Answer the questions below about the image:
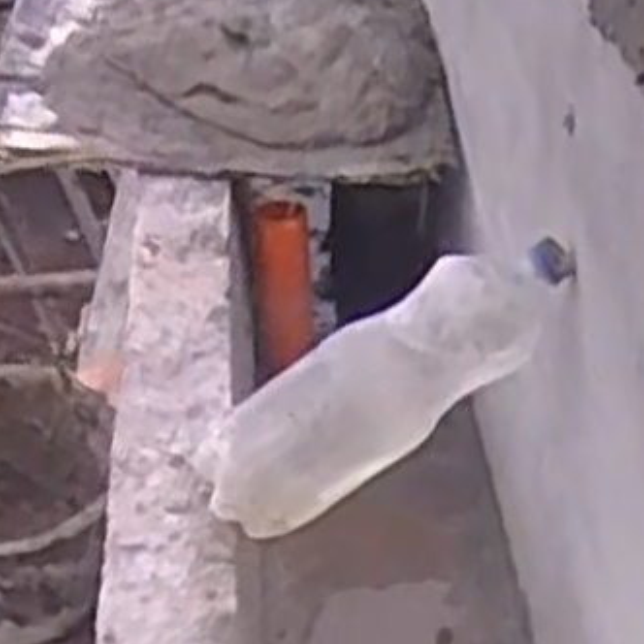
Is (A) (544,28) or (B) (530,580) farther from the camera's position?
(B) (530,580)

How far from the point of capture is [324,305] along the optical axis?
1.720m

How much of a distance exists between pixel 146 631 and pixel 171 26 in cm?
79.2

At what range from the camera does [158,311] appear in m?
1.222

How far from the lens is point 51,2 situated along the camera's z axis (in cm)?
166.6

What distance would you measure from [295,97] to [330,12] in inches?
6.47

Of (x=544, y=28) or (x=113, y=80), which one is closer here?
(x=544, y=28)

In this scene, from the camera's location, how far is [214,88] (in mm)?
1475

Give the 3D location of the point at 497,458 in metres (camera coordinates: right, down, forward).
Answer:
(0.160, 0.125, 1.329)

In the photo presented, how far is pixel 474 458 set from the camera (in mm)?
1405

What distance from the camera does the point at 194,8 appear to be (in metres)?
1.574

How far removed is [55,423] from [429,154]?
1.469ft

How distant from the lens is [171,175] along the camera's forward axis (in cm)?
138.8

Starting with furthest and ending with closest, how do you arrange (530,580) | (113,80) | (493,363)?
1. (113,80)
2. (530,580)
3. (493,363)

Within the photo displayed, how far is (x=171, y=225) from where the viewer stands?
1363 mm

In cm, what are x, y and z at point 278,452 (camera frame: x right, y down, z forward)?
(-3.0, 9.0, 100.2)

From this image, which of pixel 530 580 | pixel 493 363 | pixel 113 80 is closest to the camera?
pixel 493 363

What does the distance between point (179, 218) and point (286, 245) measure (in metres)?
0.175

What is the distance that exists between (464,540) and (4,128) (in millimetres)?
592

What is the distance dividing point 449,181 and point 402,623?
0.431 meters

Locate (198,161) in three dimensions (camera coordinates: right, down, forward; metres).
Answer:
(-0.116, -0.151, 1.399)

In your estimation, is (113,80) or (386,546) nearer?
(386,546)

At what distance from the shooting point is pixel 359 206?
162.7cm
